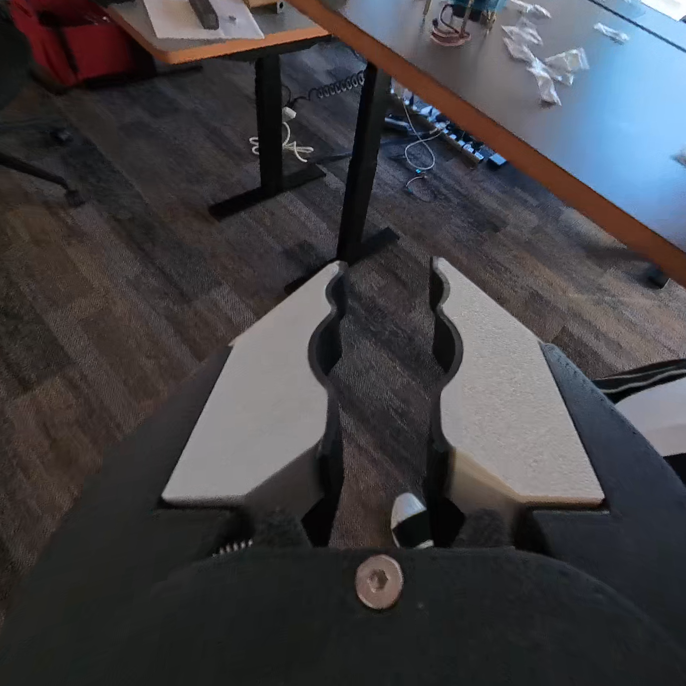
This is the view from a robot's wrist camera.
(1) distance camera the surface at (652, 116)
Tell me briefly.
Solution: About 0.485 metres from the camera.
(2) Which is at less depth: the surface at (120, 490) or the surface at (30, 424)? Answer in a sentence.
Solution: Pretty sure it's the surface at (120, 490).
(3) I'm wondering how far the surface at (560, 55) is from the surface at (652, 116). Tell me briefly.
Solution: Somewhere around 0.160 metres.
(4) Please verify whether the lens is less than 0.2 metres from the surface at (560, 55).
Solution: No.
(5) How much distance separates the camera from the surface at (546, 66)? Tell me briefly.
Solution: 0.515 metres.
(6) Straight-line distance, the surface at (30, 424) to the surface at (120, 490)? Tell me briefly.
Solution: Looks like 1.463 metres.
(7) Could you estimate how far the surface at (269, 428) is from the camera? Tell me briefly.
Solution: Maybe 0.079 metres.
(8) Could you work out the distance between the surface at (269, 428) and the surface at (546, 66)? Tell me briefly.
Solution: Best guess: 0.682 metres.
